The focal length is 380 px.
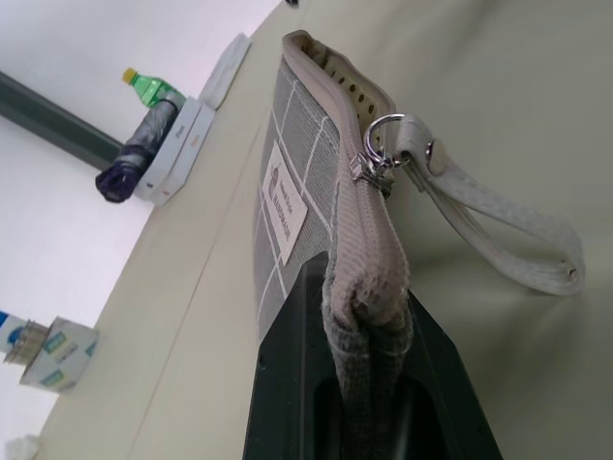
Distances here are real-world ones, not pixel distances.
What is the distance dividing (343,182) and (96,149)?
89.1cm

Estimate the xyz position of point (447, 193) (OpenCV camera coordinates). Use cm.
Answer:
(3.1, -0.8, 8.4)

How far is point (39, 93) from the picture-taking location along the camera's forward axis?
76.1cm

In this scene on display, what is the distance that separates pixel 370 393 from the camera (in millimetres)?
60

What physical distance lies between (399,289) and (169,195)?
57.6 centimetres

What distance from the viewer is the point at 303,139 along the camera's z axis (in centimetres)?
13.0

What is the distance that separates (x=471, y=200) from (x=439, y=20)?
16.4 centimetres

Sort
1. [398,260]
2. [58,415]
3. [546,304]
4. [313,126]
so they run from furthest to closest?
[58,415] > [313,126] > [546,304] > [398,260]

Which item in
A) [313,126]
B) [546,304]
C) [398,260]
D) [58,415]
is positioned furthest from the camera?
[58,415]

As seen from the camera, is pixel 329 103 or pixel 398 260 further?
pixel 329 103

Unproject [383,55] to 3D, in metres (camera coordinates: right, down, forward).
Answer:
(0.048, -0.109, 0.238)

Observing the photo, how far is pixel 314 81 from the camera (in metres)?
0.13

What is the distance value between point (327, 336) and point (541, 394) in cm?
5.6

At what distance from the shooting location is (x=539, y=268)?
0.318 feet

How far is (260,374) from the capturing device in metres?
0.06

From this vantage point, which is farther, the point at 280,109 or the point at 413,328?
the point at 280,109

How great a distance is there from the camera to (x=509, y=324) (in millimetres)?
96

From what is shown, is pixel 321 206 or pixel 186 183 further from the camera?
pixel 186 183

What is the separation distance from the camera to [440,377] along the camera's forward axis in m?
0.06

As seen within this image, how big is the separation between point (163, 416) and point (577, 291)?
24.8 centimetres

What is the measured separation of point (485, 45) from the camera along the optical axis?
0.16 metres

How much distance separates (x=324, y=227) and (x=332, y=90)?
4.1 centimetres

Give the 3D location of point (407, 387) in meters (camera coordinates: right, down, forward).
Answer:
(0.016, 0.025, 0.060)
